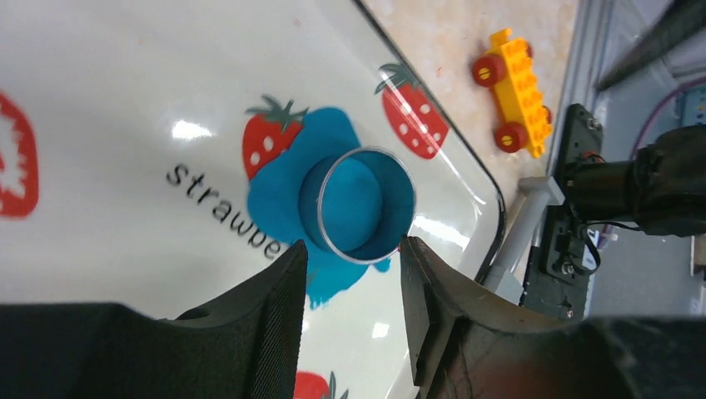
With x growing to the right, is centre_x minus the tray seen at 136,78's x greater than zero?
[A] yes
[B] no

A

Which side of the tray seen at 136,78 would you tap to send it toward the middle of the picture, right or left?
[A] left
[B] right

A

